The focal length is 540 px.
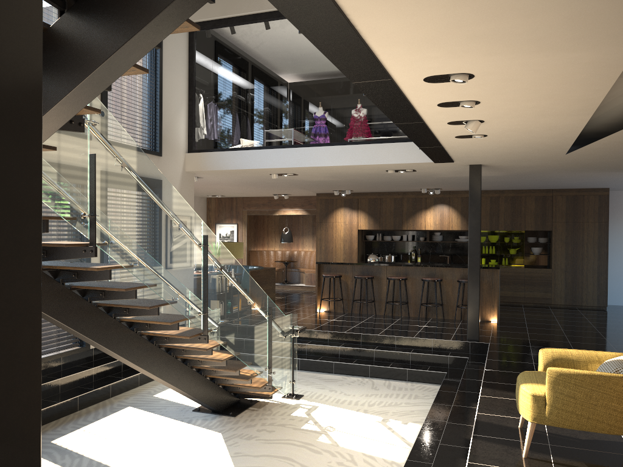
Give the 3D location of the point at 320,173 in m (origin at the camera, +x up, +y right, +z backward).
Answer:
(1.21, 0.16, -9.67)

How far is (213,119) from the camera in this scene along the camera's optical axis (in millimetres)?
31914

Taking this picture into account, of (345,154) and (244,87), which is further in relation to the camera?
(244,87)

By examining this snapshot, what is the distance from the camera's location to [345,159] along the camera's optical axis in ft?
27.9

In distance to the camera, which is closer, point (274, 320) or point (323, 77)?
point (274, 320)

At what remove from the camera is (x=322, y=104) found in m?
33.4

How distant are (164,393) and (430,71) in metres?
5.56

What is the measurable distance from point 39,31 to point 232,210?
1533cm

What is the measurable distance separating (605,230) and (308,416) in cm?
893

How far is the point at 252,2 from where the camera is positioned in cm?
904

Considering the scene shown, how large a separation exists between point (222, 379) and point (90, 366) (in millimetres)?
2076

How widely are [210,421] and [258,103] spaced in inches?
1174

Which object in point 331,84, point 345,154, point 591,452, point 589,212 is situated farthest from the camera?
point 331,84

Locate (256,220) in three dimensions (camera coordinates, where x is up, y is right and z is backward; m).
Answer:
(0.63, -1.69, -16.54)

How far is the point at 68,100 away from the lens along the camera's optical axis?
1.99 m

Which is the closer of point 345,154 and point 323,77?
point 345,154

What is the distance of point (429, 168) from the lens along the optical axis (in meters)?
8.74

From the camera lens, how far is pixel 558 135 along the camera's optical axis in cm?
584

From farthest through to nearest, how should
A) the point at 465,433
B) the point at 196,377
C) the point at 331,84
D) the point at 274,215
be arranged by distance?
the point at 331,84
the point at 274,215
the point at 196,377
the point at 465,433

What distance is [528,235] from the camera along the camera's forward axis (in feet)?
43.5

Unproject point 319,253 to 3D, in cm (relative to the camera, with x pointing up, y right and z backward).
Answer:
(-33, 22, -1430)

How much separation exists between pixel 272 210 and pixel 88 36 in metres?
13.8

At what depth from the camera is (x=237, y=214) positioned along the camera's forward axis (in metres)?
16.1
